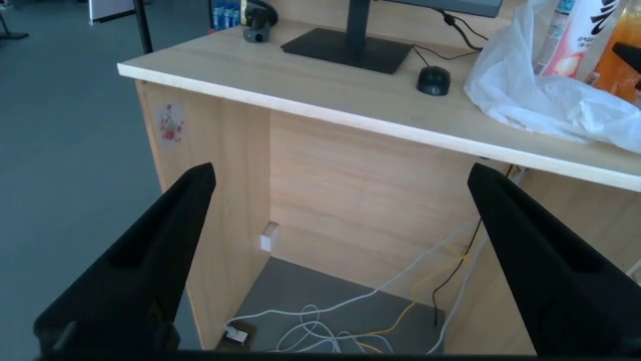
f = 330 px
What is the distance between the camera and pixel (553, 41)? The distance between the lens and pixel (553, 41) is 488 mm.
Along the viewing direction, how far away is pixel (188, 320)? The distance between the lens and pixel (188, 320) is 1135 mm.
is pixel (103, 170) behind pixel (82, 223) depth-wise
Write 1 for yes and 0 for no. 1
